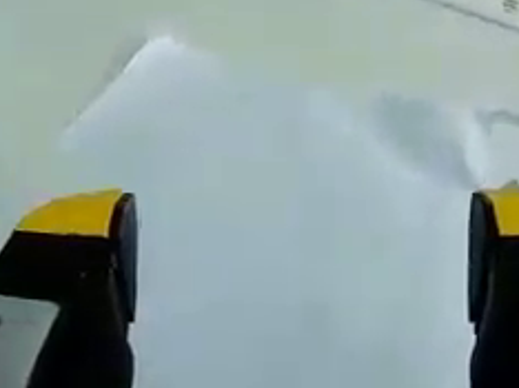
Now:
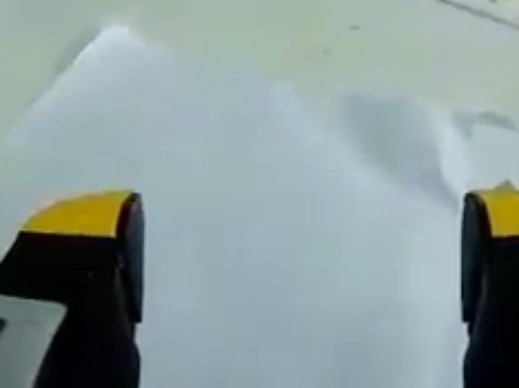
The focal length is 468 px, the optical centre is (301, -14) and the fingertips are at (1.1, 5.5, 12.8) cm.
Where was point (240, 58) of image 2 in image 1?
[274, 66]
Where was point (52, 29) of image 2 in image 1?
[88, 40]
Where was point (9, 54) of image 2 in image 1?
[54, 63]
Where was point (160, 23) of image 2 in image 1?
[196, 33]
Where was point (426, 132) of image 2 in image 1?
[449, 130]
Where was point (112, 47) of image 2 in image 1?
[157, 57]
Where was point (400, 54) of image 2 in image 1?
[422, 60]
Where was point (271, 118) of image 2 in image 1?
[304, 120]
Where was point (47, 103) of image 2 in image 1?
[97, 110]
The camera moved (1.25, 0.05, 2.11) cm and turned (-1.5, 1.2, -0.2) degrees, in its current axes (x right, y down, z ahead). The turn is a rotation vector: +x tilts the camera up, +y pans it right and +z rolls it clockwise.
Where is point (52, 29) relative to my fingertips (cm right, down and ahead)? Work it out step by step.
Match in image 1: (88, 40)
Lens distortion: too large to triangulate
Estimated depth ≈ 26.2 cm
Right of the camera ≈ -15.6 cm
Down from the camera ≈ 2.7 cm
From the fingertips = (right, down, depth) - fingertips = (-15.6, 2.7, 26.2) - (1.1, 5.5, 12.8) = (-16.7, -2.8, 13.4) cm
Between the fingers? no
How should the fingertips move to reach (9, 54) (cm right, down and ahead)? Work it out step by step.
Match in image 1: (54, 63)
Lens distortion: too large to triangulate
Estimated depth ≈ 23.6 cm
Right of the camera ≈ -17.3 cm
Down from the camera ≈ 4.0 cm
From the fingertips = (right, down, depth) - fingertips = (-17.3, 4.0, 23.6) - (1.1, 5.5, 12.8) = (-18.4, -1.5, 10.8) cm
Between the fingers? no
